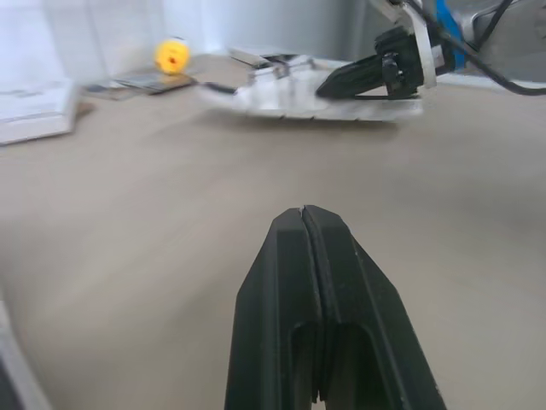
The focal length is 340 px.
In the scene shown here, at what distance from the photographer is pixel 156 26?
662mm

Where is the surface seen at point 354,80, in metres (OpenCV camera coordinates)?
(0.089, -0.137, 0.375)

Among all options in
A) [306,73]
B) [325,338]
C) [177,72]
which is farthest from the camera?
[177,72]

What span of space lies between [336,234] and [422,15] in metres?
0.311

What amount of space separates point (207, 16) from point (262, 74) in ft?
1.692

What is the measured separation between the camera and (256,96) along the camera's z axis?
400mm

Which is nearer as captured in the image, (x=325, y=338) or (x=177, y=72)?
(x=325, y=338)

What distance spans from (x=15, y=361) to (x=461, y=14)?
42.0 cm

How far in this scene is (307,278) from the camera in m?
0.064

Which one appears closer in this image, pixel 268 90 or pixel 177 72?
pixel 268 90

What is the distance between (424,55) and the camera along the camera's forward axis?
0.313m

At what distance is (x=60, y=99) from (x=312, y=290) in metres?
0.502

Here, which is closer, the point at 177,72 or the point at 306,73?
the point at 306,73

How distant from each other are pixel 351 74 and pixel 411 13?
8.6cm

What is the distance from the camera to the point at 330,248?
7.0 cm

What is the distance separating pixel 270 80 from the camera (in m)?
0.402

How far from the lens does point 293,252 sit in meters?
0.069

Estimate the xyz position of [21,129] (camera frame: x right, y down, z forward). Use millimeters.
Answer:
(-292, -85, 383)

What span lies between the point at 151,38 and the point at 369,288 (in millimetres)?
735

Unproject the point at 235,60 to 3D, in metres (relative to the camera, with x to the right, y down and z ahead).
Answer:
(-0.103, -0.366, 0.859)

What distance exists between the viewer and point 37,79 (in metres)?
0.520

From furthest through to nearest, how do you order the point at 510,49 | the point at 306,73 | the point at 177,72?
the point at 177,72 → the point at 306,73 → the point at 510,49

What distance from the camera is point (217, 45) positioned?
84.9cm
